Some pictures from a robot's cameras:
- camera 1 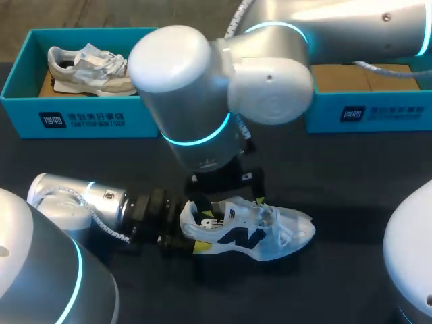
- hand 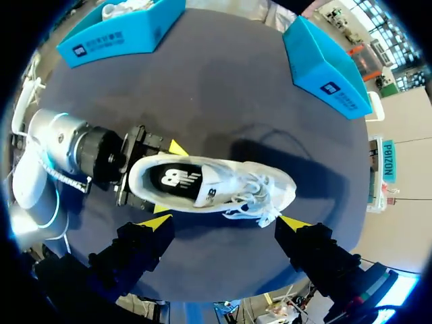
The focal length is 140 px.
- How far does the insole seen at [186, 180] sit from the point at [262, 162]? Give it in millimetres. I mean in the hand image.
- Straight line: 165 mm.
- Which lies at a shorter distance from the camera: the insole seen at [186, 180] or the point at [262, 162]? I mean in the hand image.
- Should be the insole seen at [186, 180].
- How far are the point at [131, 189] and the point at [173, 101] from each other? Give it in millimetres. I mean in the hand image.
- 206 mm or so.
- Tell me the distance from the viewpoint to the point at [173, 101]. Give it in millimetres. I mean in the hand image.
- About 257 mm.
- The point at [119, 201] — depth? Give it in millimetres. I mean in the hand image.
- That's 172 mm.
